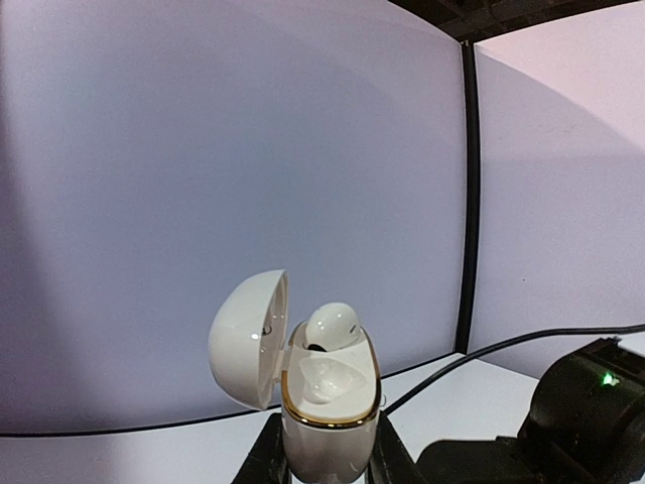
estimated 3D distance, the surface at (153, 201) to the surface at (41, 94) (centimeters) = 27
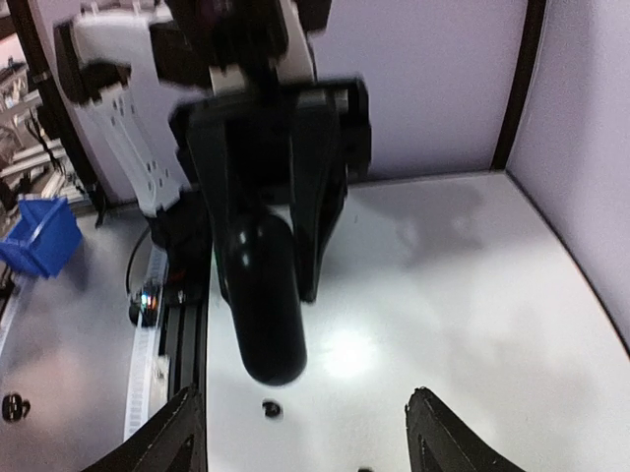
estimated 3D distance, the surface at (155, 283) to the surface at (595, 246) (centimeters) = 86
